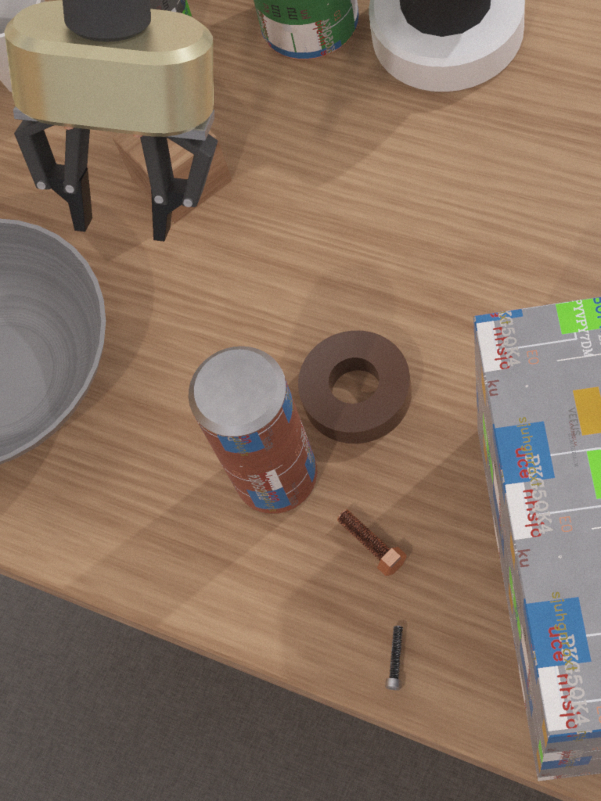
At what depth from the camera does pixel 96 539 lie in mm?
766

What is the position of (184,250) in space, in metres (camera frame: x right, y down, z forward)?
(-0.081, -0.104, 0.845)

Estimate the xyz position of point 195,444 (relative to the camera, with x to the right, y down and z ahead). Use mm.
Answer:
(-68, 29, 783)

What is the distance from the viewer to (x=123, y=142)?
2.709 feet

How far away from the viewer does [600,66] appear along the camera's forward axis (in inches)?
33.76

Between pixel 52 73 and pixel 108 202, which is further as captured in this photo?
pixel 108 202

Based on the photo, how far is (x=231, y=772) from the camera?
5.064 feet

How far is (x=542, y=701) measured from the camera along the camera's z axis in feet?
1.766

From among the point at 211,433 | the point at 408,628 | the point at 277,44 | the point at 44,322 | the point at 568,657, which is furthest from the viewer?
the point at 277,44

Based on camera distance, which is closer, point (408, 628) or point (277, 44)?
point (408, 628)

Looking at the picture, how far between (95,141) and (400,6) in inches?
9.49

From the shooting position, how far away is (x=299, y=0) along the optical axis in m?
0.838

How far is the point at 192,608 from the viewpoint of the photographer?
0.738 m

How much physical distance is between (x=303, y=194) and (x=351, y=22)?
14.1 centimetres

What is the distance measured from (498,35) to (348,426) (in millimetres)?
301

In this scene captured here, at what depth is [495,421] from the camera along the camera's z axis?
0.595 metres

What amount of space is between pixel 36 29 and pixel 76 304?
27.3cm
